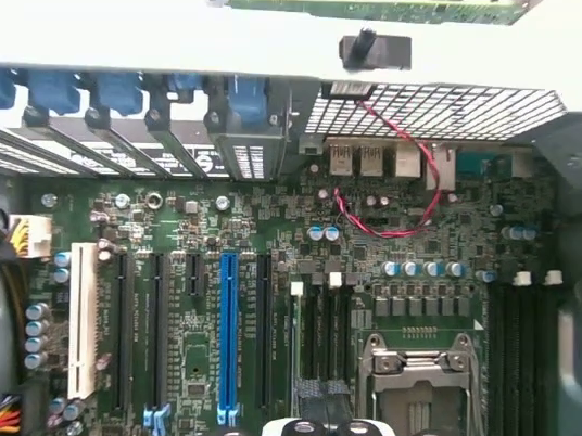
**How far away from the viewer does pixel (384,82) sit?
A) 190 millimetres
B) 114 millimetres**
B)

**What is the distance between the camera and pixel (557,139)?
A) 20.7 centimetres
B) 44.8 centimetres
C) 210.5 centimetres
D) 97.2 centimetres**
A)

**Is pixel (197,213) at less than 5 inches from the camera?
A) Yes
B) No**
B)

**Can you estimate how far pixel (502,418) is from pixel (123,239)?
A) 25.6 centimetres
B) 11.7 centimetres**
A)

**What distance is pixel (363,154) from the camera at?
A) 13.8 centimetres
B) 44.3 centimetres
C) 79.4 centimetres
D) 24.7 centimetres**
D)

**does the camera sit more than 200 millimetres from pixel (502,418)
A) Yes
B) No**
A)

